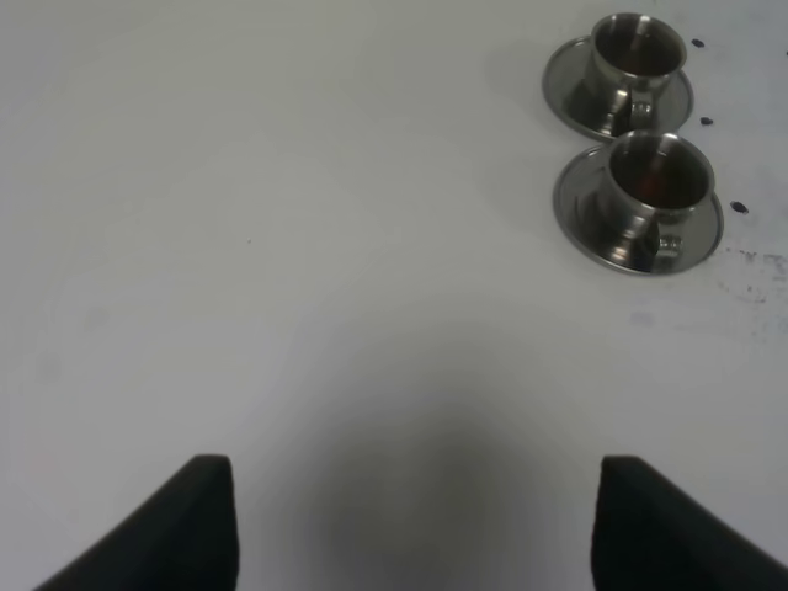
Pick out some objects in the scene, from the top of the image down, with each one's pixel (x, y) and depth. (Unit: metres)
1. stainless steel cup: [634, 57], 0.508 m
2. metal saucer: [564, 92], 0.536 m
3. stainless steel cup: [651, 182], 0.459 m
4. metal saucer: [576, 186], 0.493 m

